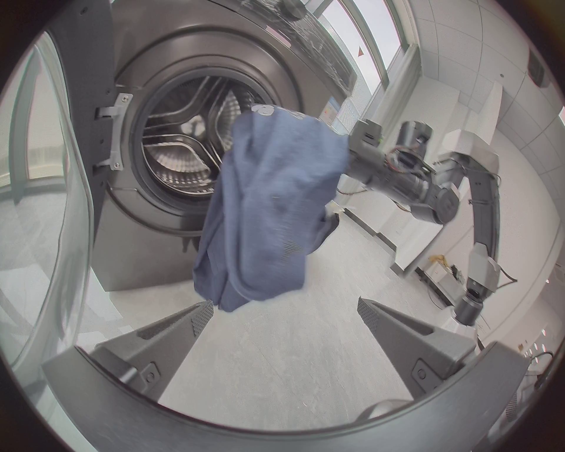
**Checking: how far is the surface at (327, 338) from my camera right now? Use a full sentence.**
The camera sees the surface at (327, 338) at a depth of 53.8 cm.

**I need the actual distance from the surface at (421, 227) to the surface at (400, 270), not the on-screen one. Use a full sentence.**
A string stretched from the surface at (421, 227) to the surface at (400, 270) would measure 100.5 cm.

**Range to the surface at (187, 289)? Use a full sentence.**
From the viewpoint of this photo, the surface at (187, 289) is 45.9 cm away.

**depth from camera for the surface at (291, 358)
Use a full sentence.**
Looking through the camera, the surface at (291, 358) is about 42.0 cm away.

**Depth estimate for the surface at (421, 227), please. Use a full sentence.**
The surface at (421, 227) is at a depth of 182.6 cm.

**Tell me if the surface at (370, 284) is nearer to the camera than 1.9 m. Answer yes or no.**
Yes.

